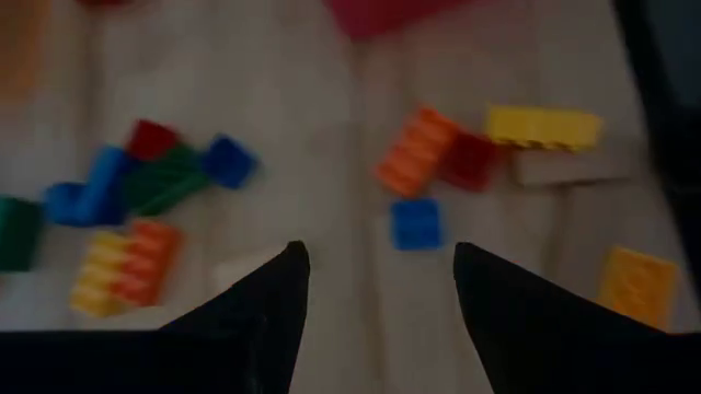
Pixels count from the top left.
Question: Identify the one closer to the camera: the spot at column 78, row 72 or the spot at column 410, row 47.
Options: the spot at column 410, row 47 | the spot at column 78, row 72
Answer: the spot at column 410, row 47

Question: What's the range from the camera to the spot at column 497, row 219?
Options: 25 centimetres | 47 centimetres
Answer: 25 centimetres

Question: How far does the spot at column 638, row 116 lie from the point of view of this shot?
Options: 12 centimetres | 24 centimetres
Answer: 24 centimetres

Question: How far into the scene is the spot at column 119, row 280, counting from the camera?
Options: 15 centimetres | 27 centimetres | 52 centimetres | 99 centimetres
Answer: 27 centimetres

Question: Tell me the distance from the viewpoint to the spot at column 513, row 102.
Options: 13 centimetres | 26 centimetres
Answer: 26 centimetres

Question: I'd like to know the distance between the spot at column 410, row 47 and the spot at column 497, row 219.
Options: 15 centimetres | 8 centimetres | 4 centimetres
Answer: 15 centimetres

